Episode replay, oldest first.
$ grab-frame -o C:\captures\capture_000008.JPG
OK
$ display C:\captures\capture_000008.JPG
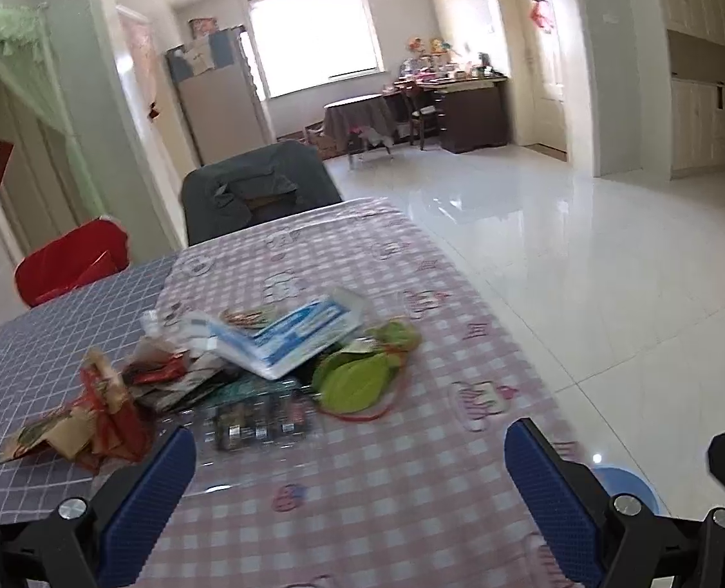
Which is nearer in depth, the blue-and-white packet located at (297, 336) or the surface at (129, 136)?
The blue-and-white packet located at (297, 336), it seems.

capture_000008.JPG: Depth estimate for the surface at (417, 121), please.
Close to 4.09 m.

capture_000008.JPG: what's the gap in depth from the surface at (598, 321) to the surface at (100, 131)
0.51 m farther.

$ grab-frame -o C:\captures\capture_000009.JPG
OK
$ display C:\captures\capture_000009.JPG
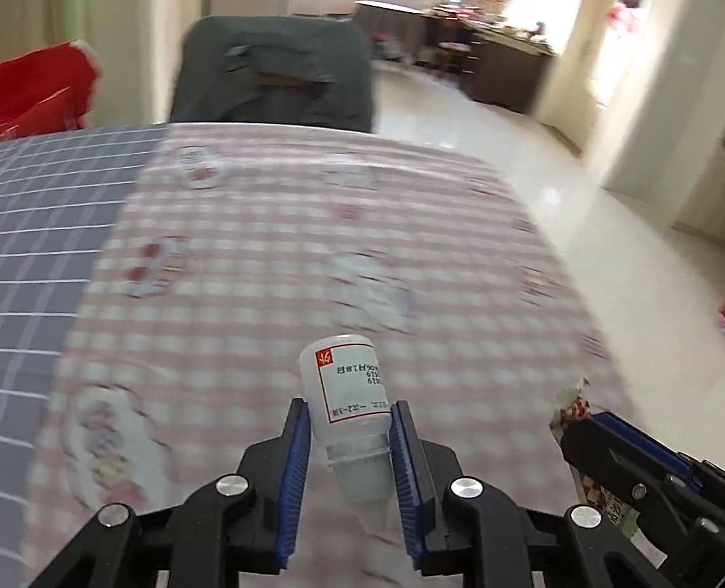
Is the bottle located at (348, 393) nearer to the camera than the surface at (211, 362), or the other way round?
The bottle located at (348, 393), by the look of it.

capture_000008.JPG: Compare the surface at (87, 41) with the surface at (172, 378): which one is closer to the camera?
That's the surface at (172, 378).

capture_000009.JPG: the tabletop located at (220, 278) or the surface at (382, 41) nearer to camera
The tabletop located at (220, 278) sits closer.

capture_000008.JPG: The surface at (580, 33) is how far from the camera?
Its depth is about 2.15 m.

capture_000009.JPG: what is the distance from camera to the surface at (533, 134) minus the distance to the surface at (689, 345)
By about 1.52 m.

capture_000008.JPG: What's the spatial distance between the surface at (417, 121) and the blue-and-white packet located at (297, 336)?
4.25 m

